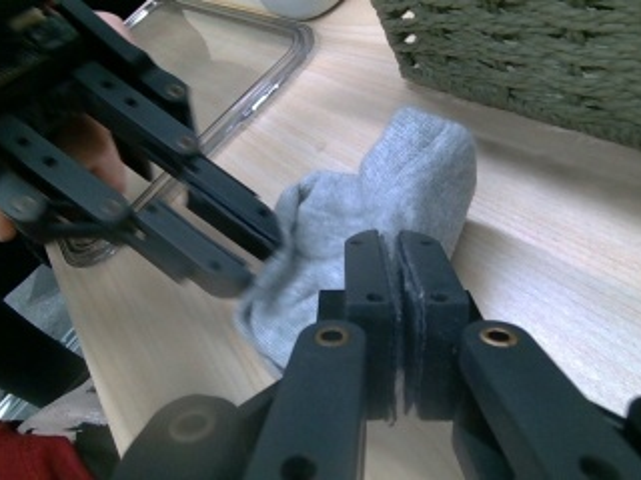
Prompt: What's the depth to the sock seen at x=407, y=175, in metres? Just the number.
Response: 0.100

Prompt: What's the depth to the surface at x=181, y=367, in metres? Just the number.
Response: 0.182

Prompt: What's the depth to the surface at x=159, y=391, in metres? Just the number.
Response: 0.181

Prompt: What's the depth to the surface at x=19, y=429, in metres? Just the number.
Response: 0.308

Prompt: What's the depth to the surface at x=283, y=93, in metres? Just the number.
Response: 0.254

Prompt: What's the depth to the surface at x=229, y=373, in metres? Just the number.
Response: 0.168

